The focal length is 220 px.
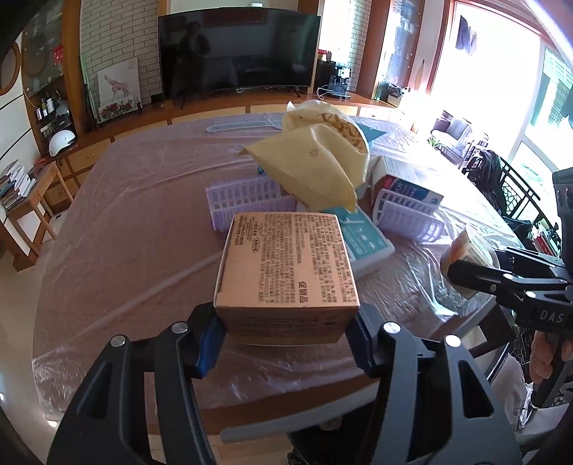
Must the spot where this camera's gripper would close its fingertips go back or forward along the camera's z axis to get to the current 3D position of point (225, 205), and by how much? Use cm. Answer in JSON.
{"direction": "forward", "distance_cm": 3.0}

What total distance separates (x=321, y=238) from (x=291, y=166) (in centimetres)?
5.0

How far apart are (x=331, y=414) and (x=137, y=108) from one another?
5.877 feet

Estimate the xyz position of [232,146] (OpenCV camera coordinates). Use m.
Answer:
(-0.068, -0.116, 0.271)

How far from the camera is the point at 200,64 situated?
107.4 centimetres

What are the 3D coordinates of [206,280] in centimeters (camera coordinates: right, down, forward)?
(-5.4, 3.3, 14.5)

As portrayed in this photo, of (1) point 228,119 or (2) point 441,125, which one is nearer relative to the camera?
(1) point 228,119

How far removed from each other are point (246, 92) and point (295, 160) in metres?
1.688

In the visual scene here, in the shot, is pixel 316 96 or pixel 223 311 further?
pixel 316 96

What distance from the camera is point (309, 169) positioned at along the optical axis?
4.89 inches

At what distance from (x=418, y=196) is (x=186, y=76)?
159.8 cm

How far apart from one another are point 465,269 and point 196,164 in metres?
0.274

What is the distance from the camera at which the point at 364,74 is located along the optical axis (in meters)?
1.693

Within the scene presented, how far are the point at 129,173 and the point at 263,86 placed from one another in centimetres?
155.5

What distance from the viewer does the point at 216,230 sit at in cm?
17.3

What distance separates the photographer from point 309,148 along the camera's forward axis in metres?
0.124

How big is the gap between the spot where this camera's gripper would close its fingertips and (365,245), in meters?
0.064

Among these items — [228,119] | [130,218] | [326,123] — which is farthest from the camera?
[228,119]

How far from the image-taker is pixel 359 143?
13.5cm

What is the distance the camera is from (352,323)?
8.3cm

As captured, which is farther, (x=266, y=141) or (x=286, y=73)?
(x=286, y=73)

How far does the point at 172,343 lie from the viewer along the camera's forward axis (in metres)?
0.063

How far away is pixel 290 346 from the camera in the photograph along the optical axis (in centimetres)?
12.0

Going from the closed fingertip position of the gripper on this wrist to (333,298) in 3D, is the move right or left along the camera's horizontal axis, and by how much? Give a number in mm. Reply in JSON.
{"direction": "right", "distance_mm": 19}

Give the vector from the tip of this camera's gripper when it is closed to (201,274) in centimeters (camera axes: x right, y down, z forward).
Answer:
(-5.8, -0.6, 1.7)

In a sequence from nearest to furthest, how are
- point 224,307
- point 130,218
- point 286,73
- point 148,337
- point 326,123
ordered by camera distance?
point 224,307 → point 148,337 → point 326,123 → point 130,218 → point 286,73

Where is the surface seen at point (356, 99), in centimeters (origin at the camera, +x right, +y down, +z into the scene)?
(64.9, -119.9, 163.0)
